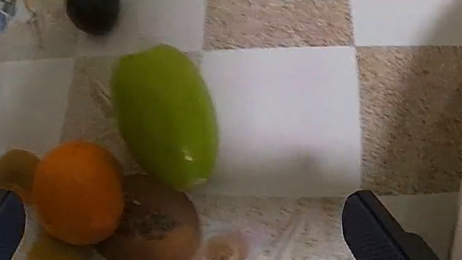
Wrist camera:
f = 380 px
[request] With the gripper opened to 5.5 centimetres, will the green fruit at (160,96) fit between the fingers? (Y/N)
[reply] Y
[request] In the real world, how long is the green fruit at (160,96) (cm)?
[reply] 5.1 centimetres
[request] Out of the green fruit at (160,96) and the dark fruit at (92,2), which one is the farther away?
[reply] The dark fruit
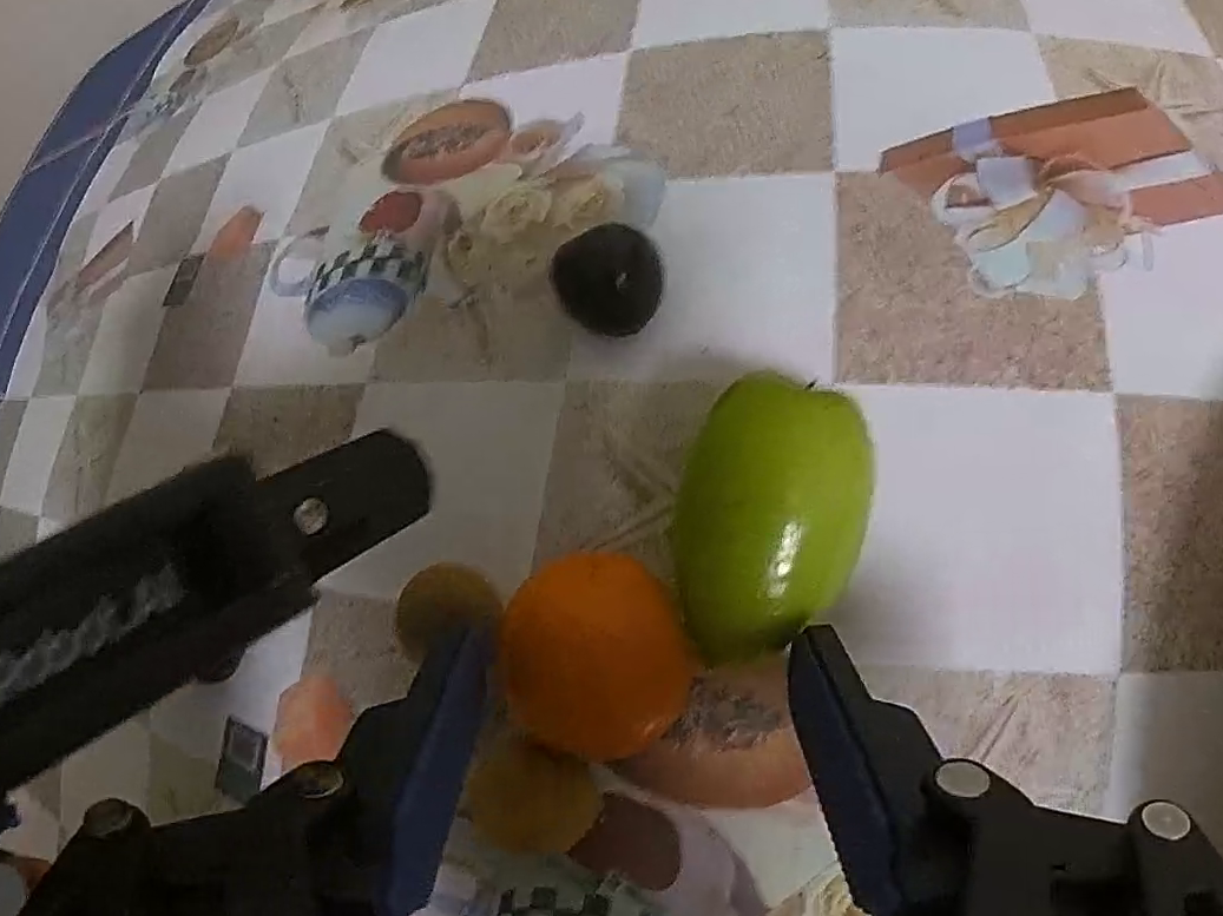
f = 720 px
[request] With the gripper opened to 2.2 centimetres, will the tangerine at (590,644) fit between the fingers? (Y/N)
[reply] N
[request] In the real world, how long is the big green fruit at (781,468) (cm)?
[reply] 5.0 centimetres
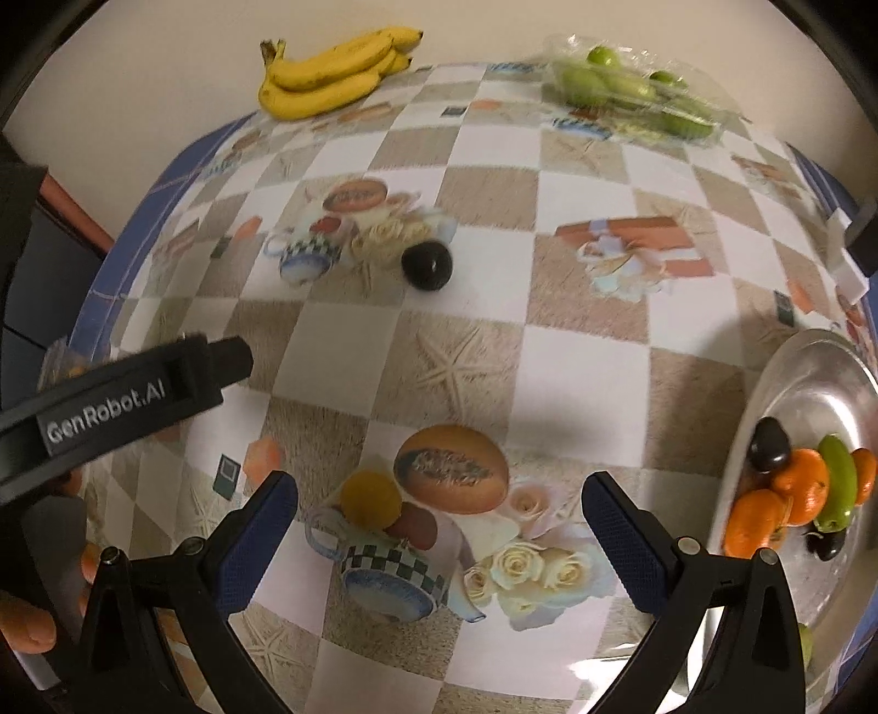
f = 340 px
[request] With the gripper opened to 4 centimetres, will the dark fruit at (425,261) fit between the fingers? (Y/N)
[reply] Y
